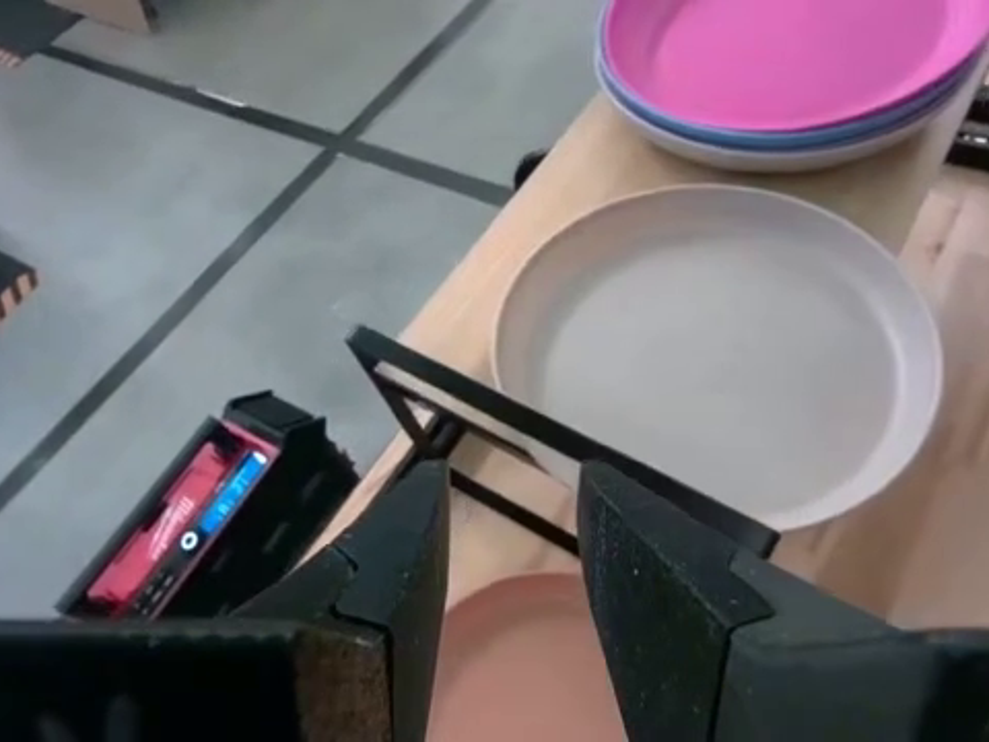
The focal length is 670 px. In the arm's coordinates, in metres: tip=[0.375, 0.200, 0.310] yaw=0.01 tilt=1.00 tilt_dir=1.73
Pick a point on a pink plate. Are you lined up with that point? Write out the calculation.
Pink plate: pixel (753, 64)
Where the gripper would land, going straight down: (593, 699)
Error right in the picture ≈ 0.129 m
Error up in the picture ≈ 0.317 m
Picture right, in the arm's axes = (cos(yaw), sin(yaw)) = (cos(0.01), sin(0.01)) = (1.000, 0.010)
Picture up, in the arm's axes = (-sin(yaw), cos(yaw)) = (-0.010, 1.000)
Move = error right × picture right + error up × picture up = 0.129 × (1.000, 0.010) + 0.317 × (-0.010, 1.000) = (0.126, 0.318) m
Goal = tip + move = (0.375, 0.200) + (0.126, 0.318) = (0.501, 0.518) m
Distance to move = √(0.126² + 0.318²) = 0.342 m
Lined up (within 0.02 m)? 0.342 ≥ 0.02, so no
